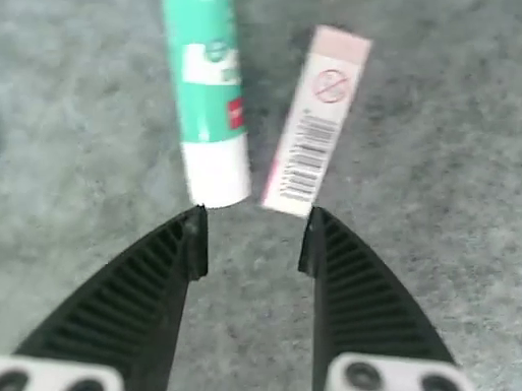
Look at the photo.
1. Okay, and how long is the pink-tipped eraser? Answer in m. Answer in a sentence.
The maximum extent of the pink-tipped eraser is roughly 0.061m.
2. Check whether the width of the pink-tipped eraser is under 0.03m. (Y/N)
Y
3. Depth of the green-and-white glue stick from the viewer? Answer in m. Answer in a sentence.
From the viewpoint of this photo, the green-and-white glue stick is 0.135m away.
